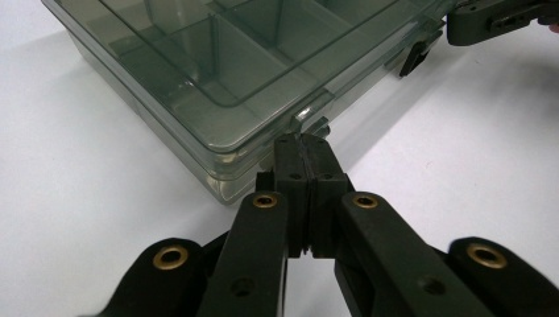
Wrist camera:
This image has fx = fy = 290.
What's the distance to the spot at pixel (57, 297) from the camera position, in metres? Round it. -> About 0.10 metres.
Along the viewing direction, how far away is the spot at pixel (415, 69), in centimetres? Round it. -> About 20 centimetres.
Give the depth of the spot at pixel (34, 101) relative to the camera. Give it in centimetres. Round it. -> About 14 centimetres.
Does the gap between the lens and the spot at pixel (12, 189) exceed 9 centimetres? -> Yes.
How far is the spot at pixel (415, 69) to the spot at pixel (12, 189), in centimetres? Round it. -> About 23 centimetres.
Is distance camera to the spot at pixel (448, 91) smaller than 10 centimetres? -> No.
